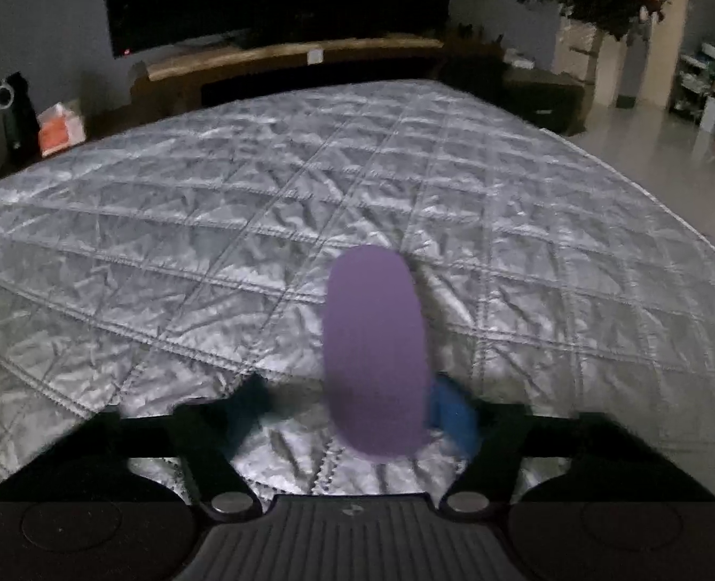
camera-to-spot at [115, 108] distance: 40.5 inches
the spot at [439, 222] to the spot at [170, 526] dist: 9.6 inches
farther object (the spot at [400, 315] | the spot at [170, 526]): The spot at [400, 315]
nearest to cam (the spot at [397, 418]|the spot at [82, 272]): The spot at [397, 418]
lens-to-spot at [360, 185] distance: 11.8 inches
